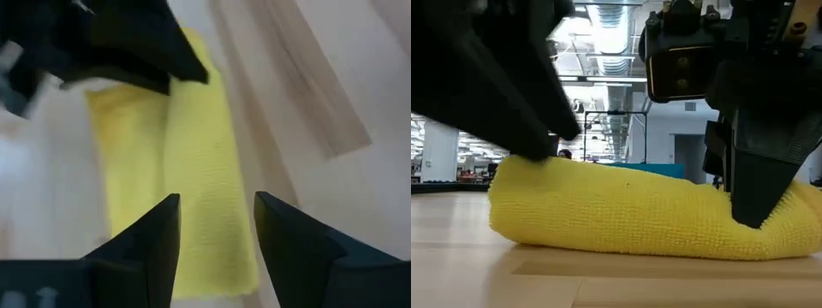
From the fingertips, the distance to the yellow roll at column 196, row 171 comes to 4.1 centimetres.
